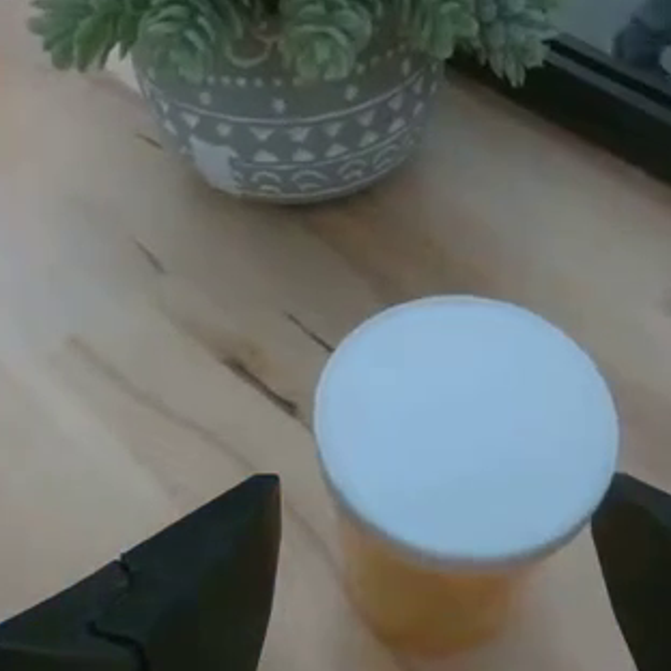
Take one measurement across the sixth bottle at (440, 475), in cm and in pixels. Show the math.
True span ≈ 4.0 cm
Opposite edges: (335, 497), (617, 441)
Span in pixels = √((617 - 335)² + (497 - 441)²) = 288 px
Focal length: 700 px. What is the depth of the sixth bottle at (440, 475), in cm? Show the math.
Depth = focal length × true span / span in pixels = 700 × 4.0 / 288 = 9.7 cm
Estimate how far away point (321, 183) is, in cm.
20.3
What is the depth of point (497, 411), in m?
0.099
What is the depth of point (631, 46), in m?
0.252
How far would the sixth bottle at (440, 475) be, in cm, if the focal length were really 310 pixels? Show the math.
Depth = focal length × true span / span in pixels = 310 × 4.0 / 288 = 4.3 cm
